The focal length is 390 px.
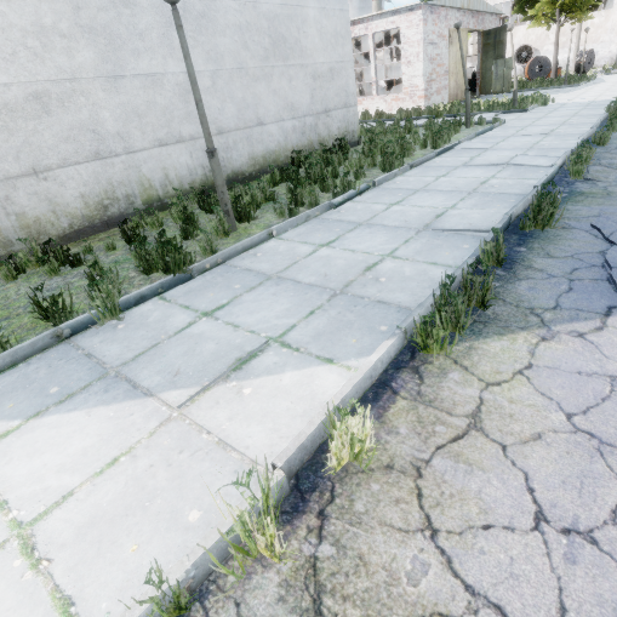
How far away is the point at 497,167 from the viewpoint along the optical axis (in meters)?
7.78

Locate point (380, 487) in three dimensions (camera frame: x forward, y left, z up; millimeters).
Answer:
(2140, -396, -967)

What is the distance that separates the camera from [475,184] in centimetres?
691

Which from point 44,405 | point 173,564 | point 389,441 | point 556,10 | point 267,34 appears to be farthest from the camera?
point 556,10

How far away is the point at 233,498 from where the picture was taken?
2.26 m

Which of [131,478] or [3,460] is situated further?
[3,460]

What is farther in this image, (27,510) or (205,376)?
(205,376)

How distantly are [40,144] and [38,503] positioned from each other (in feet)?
21.2

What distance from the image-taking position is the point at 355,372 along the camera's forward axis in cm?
276

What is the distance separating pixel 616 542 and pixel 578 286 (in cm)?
247

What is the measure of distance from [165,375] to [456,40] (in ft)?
87.0

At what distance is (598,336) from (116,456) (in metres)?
3.55

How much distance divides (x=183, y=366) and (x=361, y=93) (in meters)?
27.3

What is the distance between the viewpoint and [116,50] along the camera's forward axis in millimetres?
7188

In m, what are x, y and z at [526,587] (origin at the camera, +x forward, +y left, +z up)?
(1.63, -0.92, -1.16)

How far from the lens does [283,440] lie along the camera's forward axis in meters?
2.54

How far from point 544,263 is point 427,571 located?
339cm

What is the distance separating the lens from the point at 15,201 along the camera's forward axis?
22.0ft

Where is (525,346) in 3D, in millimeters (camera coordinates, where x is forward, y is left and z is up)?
(2899, -1683, -285)

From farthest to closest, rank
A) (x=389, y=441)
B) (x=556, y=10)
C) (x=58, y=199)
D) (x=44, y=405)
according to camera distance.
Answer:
(x=556, y=10) → (x=58, y=199) → (x=44, y=405) → (x=389, y=441)

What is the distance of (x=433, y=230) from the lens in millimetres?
5245

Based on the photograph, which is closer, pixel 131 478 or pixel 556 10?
pixel 131 478

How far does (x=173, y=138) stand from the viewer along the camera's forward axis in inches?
329
